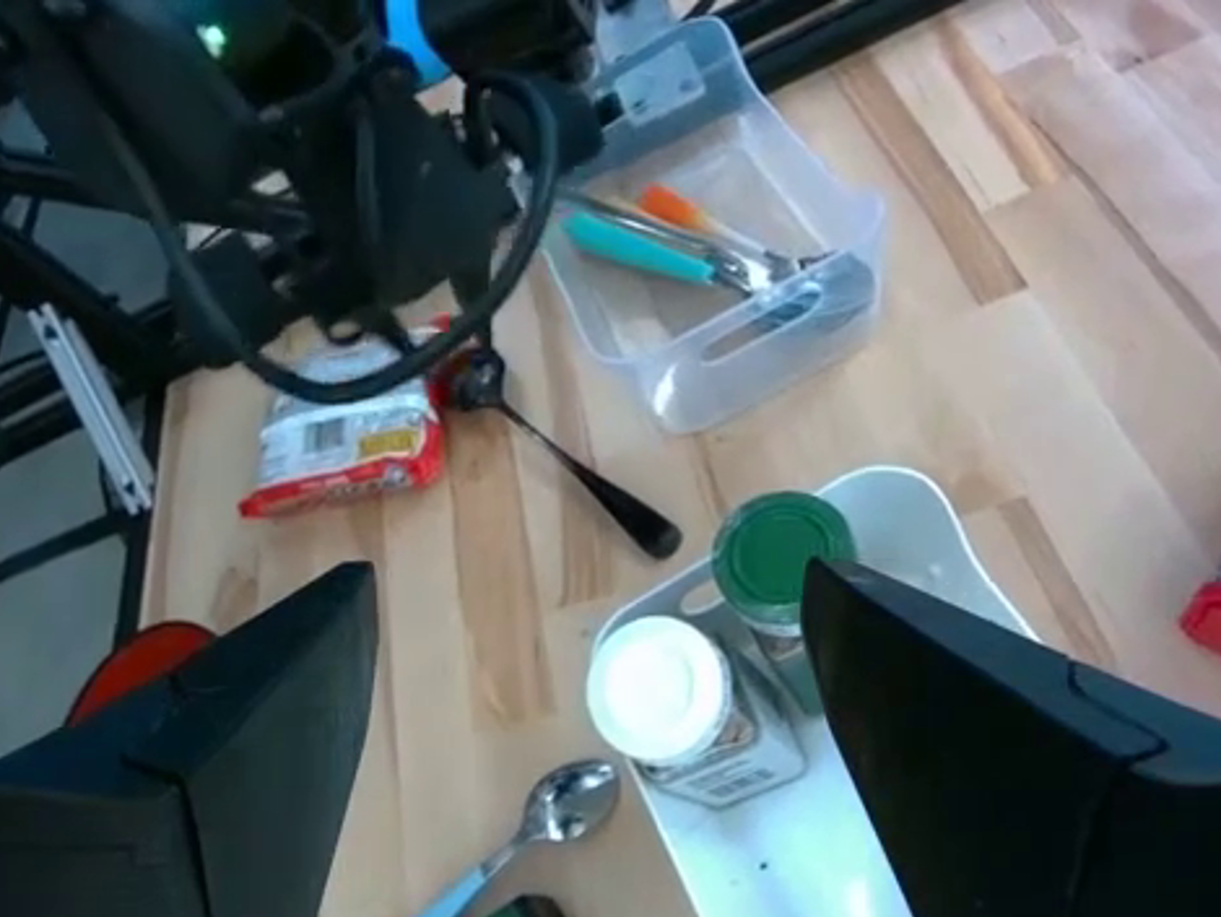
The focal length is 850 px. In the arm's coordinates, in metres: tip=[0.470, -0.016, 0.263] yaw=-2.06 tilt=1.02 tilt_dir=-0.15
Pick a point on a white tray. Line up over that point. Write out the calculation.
White tray: at (783, 868)
Going straight down, the gripper lands at: (899, 863)
Offset right in the picture ≈ -0.041 m
Offset up in the picture ≈ 0.001 m
Picture right, in the arm's axes = (cos(yaw), sin(yaw)) = (cos(-2.06), sin(-2.06)) = (-0.470, -0.883)
Picture up, in the arm's axes = (-sin(yaw), cos(yaw)) = (0.883, -0.470)
Move = offset right × picture right + offset up × picture up = -0.041 × (-0.470, -0.883) + 0.001 × (0.883, -0.470) = (0.020, 0.036) m
New position = tip + move = (0.470, -0.016) + (0.020, 0.036) = (0.490, 0.020) m
Length of the move = √(0.020² + 0.036²) = 0.041 m
Lined up to begin with (within 0.02 m)? 0.041 ≥ 0.02, so no
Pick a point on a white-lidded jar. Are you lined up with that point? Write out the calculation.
White-lidded jar: at (684, 715)
Going straight down, the gripper lands at: (899, 863)
Offset right in the picture ≈ -0.040 m
Offset up in the picture ≈ 0.030 m
Picture right, in the arm's axes = (cos(yaw), sin(yaw)) = (cos(-2.06), sin(-2.06)) = (-0.470, -0.883)
Picture up, in the arm's axes = (-sin(yaw), cos(yaw)) = (0.883, -0.470)
Move = offset right × picture right + offset up × picture up = -0.040 × (-0.470, -0.883) + 0.030 × (0.883, -0.470) = (0.045, 0.021) m
New position = tip + move = (0.470, -0.016) + (0.045, 0.021) = (0.515, 0.005) m
Length of the move = √(0.045² + 0.021²) = 0.050 m
Lined up (within 0.02 m)? 0.050 ≥ 0.02, so no
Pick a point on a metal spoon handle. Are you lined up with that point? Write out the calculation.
Metal spoon handle: at (645, 523)
Going straight down, the gripper lands at: (899, 863)
Offset right in the picture ≈ -0.082 m
Offset up in the picture ≈ 0.154 m
Picture right, in the arm's axes = (cos(yaw), sin(yaw)) = (cos(-2.06), sin(-2.06)) = (-0.470, -0.883)
Picture up, in the arm's axes = (-sin(yaw), cos(yaw)) = (0.883, -0.470)
Move = offset right × picture right + offset up × picture up = -0.082 × (-0.470, -0.883) + 0.154 × (0.883, -0.470) = (0.175, 0.000) m
New position = tip + move = (0.470, -0.016) + (0.175, 0.000) = (0.645, -0.016) m
Length of the move = √(0.175² + 0.000²) = 0.175 m
Lined up (within 0.02 m)? 0.175 ≥ 0.02, so no
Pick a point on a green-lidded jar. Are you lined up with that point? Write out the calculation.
Green-lidded jar: at (783, 531)
Going straight down, the gripper lands at: (899, 863)
Offset right in the picture ≈ -0.002 m
Offset up in the picture ≈ 0.083 m
Picture right, in the arm's axes = (cos(yaw), sin(yaw)) = (cos(-2.06), sin(-2.06)) = (-0.470, -0.883)
Picture up, in the arm's axes = (-sin(yaw), cos(yaw)) = (0.883, -0.470)
Move = offset right × picture right + offset up × picture up = -0.002 × (-0.470, -0.883) + 0.083 × (0.883, -0.470) = (0.074, -0.037) m
New position = tip + move = (0.470, -0.016) + (0.074, -0.037) = (0.544, -0.053) m
Length of the move = √(0.074² + (-0.037)²) = 0.083 m
Lined up (within 0.02 m)? 0.083 ≥ 0.02, so no
